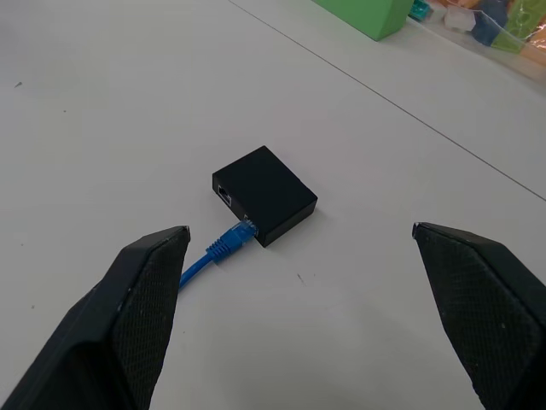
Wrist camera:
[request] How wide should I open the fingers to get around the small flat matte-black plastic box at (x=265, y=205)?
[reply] 5 centimetres
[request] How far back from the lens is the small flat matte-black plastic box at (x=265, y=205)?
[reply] 19 centimetres
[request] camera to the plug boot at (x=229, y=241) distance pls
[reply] 19 centimetres
